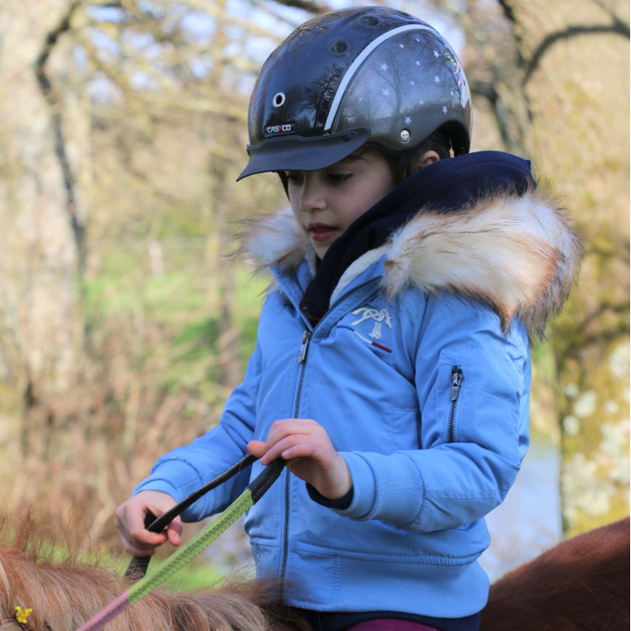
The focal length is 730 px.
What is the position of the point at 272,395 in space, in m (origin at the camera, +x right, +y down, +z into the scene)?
(-0.12, 0.22, 2.01)

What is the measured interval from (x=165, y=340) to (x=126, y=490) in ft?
5.45

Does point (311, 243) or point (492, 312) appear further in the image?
point (311, 243)

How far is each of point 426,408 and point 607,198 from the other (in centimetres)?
370

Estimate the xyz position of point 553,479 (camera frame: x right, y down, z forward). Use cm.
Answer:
(348, 239, 1068)

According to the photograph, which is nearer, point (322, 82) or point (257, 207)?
point (322, 82)

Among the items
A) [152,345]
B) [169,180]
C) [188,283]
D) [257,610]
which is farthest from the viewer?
[169,180]

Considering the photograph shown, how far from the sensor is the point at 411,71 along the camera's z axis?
210 centimetres

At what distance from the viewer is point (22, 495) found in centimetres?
608

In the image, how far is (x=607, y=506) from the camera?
193 inches

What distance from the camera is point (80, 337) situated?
6.81m

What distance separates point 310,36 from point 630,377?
3616 mm

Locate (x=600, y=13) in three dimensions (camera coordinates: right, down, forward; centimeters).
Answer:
(188, -200, 483)

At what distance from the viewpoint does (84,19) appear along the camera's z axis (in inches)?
303

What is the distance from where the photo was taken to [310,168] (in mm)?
1919

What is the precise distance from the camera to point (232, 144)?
10.3 metres

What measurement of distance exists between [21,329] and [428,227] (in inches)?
218

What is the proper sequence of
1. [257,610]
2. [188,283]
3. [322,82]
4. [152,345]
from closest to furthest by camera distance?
[257,610] → [322,82] → [152,345] → [188,283]

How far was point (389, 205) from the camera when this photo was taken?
1.96m

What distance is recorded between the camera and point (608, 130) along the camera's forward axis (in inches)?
191

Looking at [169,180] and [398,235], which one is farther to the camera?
[169,180]

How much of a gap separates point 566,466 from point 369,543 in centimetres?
375

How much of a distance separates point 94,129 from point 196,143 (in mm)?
1561
